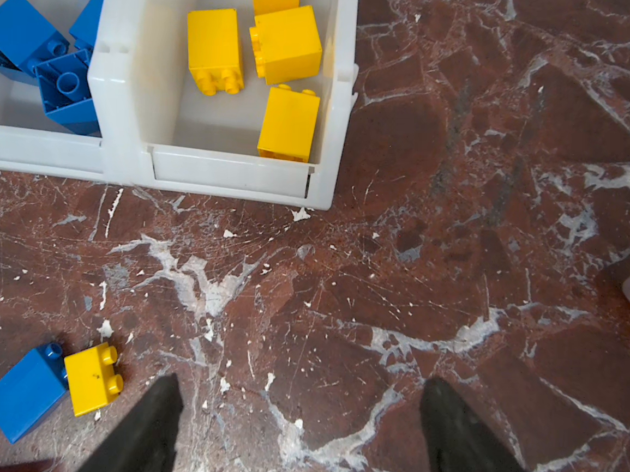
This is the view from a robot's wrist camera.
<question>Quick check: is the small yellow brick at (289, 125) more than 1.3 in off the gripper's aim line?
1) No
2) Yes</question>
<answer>1) No</answer>
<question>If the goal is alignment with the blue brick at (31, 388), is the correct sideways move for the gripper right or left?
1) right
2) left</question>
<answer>2) left</answer>
